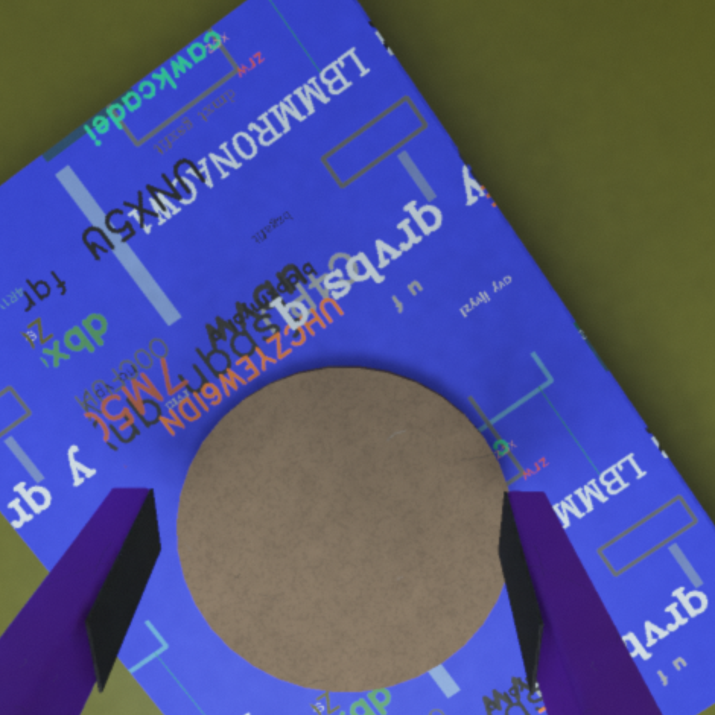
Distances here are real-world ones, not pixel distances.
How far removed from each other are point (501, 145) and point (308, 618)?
146 millimetres

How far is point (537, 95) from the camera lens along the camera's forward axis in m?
0.21

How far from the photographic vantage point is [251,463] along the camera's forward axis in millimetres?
189

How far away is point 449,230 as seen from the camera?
0.603ft

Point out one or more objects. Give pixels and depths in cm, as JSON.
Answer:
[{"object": "coaster", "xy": [343, 528], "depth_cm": 19.1}, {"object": "book", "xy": [274, 273], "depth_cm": 18.7}]

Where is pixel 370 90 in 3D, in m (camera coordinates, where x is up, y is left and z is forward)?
(0.067, -0.003, 0.180)

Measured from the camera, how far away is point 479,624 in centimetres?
19.4

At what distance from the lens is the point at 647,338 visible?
0.22 m

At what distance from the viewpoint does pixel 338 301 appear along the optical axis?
187 mm

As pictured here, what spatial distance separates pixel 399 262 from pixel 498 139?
5.9 cm

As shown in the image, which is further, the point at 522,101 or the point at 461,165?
the point at 522,101

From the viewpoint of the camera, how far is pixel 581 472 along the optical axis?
0.629ft

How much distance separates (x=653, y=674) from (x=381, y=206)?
0.15 m

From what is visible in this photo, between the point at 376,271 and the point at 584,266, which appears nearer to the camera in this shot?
the point at 376,271

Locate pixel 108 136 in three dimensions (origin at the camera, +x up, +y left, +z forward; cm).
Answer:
(5.6, 6.2, 18.3)

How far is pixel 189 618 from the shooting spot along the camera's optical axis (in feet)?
0.66

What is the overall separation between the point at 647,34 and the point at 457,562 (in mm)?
162

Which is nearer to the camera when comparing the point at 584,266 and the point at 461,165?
the point at 461,165
